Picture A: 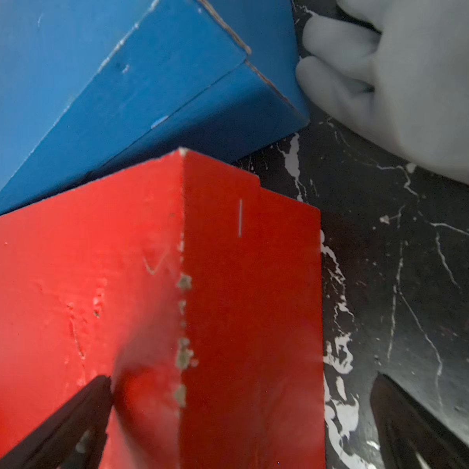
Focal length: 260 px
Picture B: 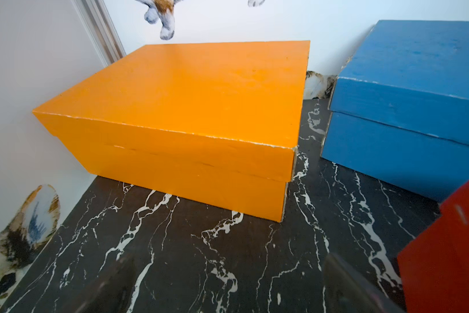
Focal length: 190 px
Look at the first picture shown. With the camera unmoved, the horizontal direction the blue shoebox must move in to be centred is right.
